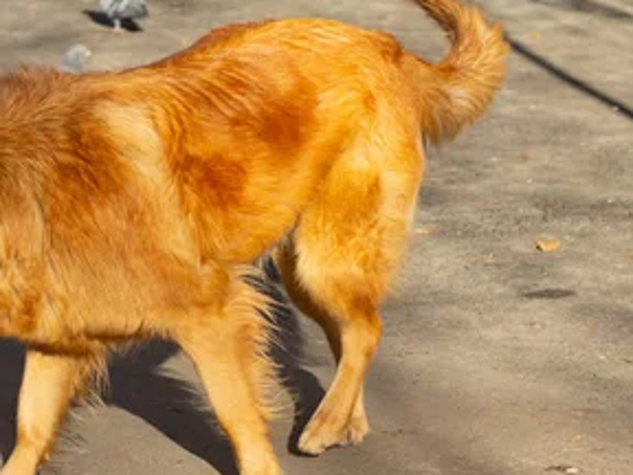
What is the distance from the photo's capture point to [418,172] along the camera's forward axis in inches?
253

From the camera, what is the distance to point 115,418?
6720 millimetres

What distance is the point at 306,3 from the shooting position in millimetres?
13616

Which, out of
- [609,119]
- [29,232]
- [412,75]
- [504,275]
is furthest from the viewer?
[609,119]

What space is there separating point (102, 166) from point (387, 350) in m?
1.99

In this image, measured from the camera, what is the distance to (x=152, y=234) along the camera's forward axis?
5.70 metres

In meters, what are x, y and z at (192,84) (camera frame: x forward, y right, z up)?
(6.04, -0.35, 0.43)

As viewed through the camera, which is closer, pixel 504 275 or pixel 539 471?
pixel 539 471

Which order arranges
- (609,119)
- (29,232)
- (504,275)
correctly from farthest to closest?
(609,119) > (504,275) > (29,232)

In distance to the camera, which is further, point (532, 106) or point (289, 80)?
point (532, 106)

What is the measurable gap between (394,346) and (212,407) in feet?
4.03

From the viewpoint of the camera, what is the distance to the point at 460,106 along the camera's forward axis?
684 centimetres

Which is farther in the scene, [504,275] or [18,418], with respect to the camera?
[504,275]

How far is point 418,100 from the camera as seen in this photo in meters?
6.59

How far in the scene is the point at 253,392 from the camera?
5.94 m

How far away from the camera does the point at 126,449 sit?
6437 millimetres

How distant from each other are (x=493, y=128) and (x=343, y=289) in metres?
4.42

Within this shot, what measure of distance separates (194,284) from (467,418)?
4.17ft

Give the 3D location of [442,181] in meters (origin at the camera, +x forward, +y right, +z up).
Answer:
(9.72, 0.57, 0.25)

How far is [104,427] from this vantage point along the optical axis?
6.63 metres

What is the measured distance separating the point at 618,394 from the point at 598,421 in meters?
0.29

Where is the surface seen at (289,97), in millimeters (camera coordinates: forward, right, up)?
(6122, -79, 400)

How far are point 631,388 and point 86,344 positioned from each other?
2.03 m
